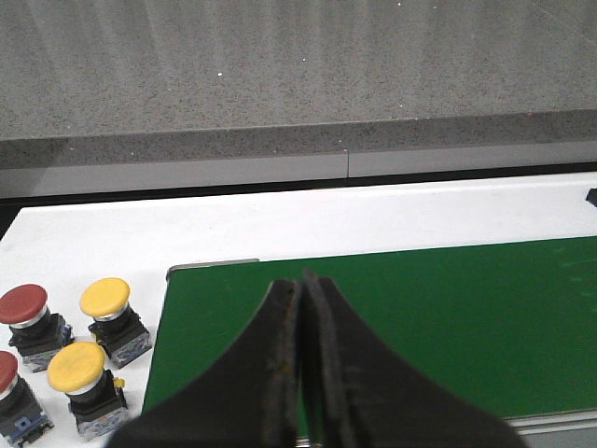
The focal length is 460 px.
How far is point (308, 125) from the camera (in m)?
0.527
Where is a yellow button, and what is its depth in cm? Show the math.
Position in the image: (104, 298)
Edges: (81, 297), (128, 297)
Apparent size = 128 - 81 = 47 px
Real size ≈ 3.7 cm
Depth = focal length · real size / apparent size = 460 · 3.7 / 47 = 36.2 cm
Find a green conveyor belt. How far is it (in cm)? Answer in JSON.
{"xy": [496, 319], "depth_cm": 34.4}
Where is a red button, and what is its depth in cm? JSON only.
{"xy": [21, 303], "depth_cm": 36.3}
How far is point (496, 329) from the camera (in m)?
0.338
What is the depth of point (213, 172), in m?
0.571
